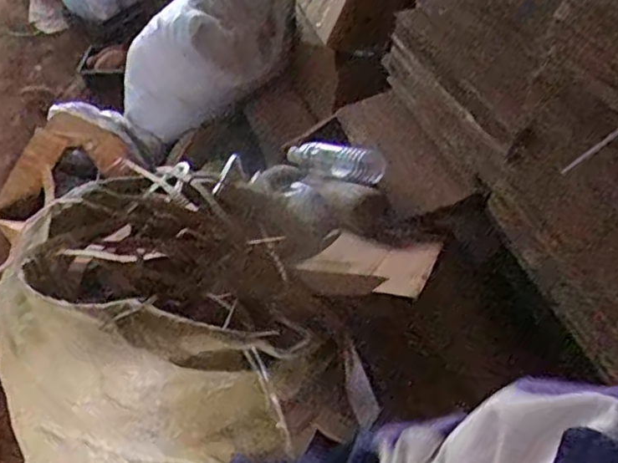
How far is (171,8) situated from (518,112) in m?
1.188

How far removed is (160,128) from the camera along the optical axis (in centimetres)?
209.1

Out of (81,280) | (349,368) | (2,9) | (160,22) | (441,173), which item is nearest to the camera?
(81,280)

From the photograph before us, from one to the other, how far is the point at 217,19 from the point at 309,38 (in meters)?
0.251

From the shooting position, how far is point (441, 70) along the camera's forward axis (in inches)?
42.67

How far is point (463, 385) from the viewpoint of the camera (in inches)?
37.95

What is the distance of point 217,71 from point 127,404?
1305 mm

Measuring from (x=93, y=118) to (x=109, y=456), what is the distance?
1.400m

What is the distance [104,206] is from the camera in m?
0.857

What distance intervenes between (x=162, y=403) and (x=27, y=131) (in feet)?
5.296

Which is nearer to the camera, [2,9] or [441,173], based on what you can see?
[441,173]

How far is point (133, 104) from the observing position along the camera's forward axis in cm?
204.7

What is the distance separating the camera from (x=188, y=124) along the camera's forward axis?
2.061 meters

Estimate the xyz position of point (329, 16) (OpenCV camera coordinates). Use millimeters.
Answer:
(45, -481, 1452)

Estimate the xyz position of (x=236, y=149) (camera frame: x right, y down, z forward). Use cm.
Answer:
(-23.5, -26.6, 208.9)

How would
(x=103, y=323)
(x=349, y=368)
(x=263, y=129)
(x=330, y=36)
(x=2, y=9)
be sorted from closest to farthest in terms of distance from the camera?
(x=103, y=323), (x=349, y=368), (x=330, y=36), (x=263, y=129), (x=2, y=9)

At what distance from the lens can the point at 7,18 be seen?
2538 mm

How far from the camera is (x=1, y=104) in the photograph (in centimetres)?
213.8

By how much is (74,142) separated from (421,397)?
1.457 meters

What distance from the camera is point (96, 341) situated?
0.678 m

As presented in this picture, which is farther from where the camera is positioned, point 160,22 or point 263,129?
point 263,129

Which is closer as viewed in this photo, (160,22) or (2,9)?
(160,22)

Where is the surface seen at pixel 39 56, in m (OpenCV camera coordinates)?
(-1.051, -0.684, 2.501)
